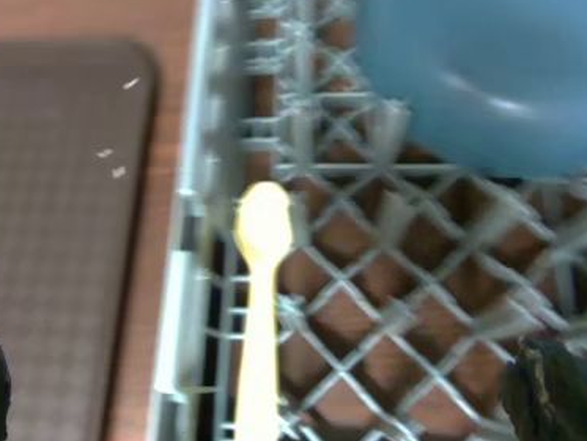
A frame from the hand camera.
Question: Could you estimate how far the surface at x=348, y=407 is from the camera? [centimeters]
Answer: Roughly 31.5 centimeters from the viewpoint.

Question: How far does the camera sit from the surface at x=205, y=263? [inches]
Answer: Around 10.9 inches.

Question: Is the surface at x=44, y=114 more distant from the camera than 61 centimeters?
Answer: Nope.

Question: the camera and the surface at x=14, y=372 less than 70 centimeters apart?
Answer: Yep.

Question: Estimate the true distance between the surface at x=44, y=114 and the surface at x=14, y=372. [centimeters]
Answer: I get 19.6 centimeters.

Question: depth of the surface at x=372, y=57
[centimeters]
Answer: Estimated at 29.9 centimeters.

